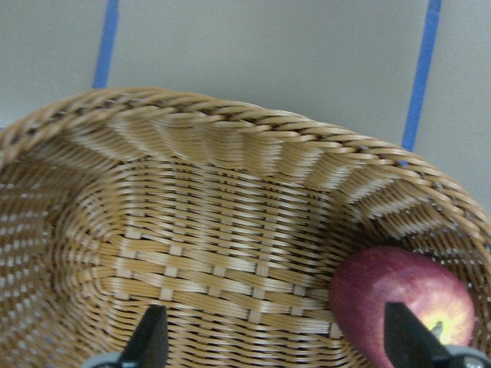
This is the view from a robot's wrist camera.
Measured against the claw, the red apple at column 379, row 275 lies right.
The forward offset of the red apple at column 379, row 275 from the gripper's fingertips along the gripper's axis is 5.4 cm.
